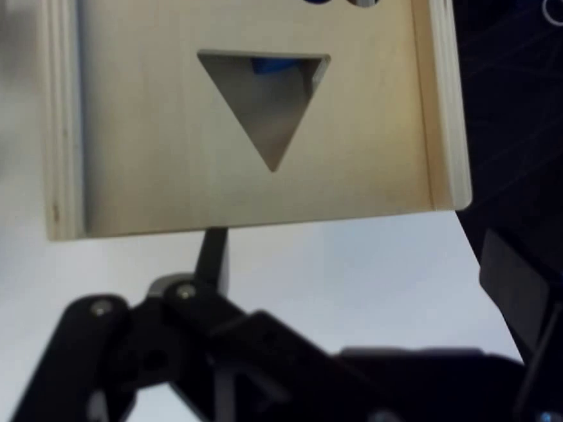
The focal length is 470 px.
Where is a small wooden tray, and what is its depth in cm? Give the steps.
Position in the image: (177, 154)
Opposite edges: (45, 99), (458, 68)
Apparent size = √((458 − 45)² + (99 − 68)²) = 414 px
Real size ≈ 14.2 cm
Distance from the camera = focal length × real size / apparent size = 470 × 14.2 / 414 = 16.1 cm
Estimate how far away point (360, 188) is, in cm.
16.9
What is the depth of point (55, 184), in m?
0.134
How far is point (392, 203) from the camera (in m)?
0.172
